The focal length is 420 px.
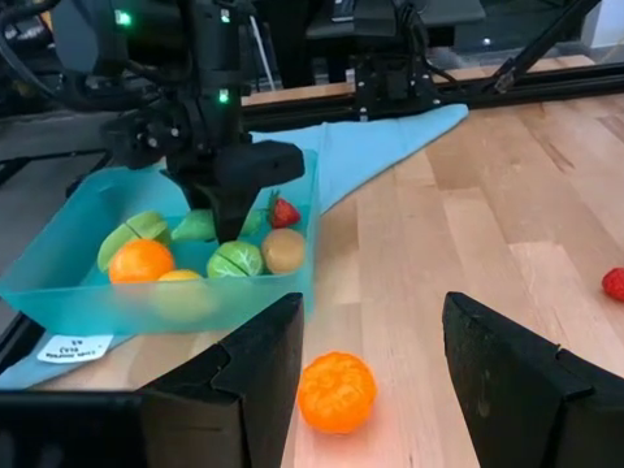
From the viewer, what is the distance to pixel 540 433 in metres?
0.062

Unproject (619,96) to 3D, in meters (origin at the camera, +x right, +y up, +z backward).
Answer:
(0.439, 0.196, -0.571)

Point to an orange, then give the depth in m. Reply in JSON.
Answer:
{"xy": [336, 390], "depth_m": 0.254}

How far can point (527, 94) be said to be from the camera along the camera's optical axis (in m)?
0.589

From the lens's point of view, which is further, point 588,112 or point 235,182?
point 588,112

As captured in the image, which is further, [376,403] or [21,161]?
[21,161]

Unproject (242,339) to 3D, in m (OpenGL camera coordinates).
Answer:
(-0.013, -0.019, -0.078)

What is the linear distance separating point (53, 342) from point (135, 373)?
8.6cm

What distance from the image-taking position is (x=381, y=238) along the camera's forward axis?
0.415 meters

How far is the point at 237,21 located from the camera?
313 mm

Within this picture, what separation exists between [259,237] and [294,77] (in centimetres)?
60.4

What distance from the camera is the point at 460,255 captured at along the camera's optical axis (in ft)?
1.242

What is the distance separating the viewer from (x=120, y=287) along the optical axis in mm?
323

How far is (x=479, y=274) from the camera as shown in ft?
1.170

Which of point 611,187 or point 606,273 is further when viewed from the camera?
point 611,187

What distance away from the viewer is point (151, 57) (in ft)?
0.974

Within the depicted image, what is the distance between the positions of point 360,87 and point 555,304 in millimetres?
437

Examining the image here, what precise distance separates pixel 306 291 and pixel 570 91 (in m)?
0.519
